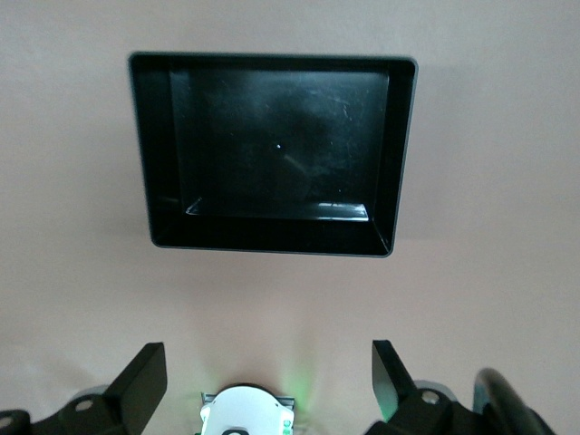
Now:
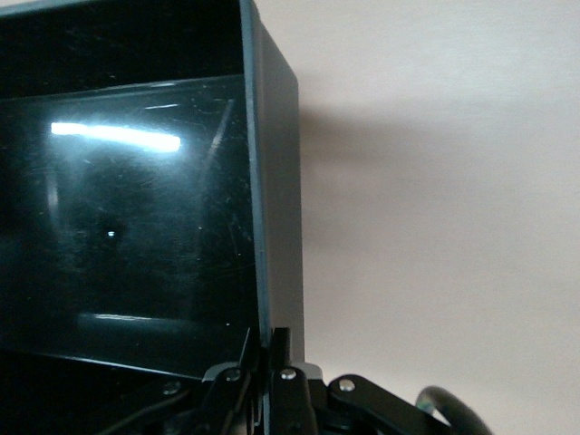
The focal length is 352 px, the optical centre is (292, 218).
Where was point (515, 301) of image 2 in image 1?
[410, 187]
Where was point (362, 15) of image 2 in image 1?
[288, 32]
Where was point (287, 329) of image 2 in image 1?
on the gripper
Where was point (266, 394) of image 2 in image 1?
on the gripper
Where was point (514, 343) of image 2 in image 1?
[416, 214]
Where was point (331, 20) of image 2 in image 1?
[270, 37]
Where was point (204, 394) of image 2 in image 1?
on the gripper
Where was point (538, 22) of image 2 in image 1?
[384, 25]
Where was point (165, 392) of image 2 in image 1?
on the gripper
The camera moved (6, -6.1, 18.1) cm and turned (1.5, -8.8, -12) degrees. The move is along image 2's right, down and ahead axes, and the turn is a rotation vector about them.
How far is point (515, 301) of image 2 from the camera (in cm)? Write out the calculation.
In image 1: (410, 187)
Lens distortion: small
Without the rotation = (410, 187) rotated by (-1.5, 8.8, 12) degrees = (477, 227)
Parallax in y = 227 - 301 = -74 px
Pixels from centre = 227 - 218 = 9 px
Depth = (focal length × move down - pixels from centre × move ahead) / parallax = (352 × (-6.1) - 9 × 18.1) / (-74) = (-2147.2 - 162.9) / (-74) = -2310.1 / (-74) = 31.2 cm
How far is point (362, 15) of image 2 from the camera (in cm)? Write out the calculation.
In image 1: (288, 32)
Lens distortion: small
Without the rotation = (288, 32) rotated by (-1.5, 8.8, 12) degrees = (380, 49)
Parallax in y = 49 - 15 = 34 px
Pixels from centre = 49 - 218 = -169 px
Depth = (focal length × move down - pixels from centre × move ahead) / parallax = (352 × (-6.1) - (-169) × 18.1) / 34 = (-2147.2 - (-3058.9)) / 34 = 911.7 / 34 = 26.8 cm
